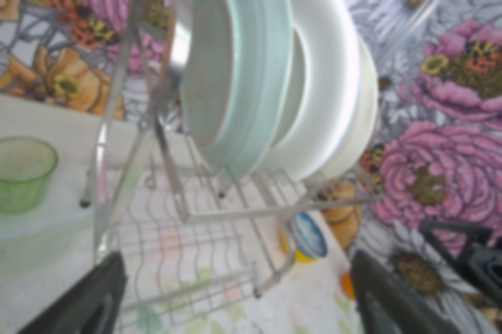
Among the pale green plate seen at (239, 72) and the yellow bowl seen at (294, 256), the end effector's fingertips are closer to the pale green plate.
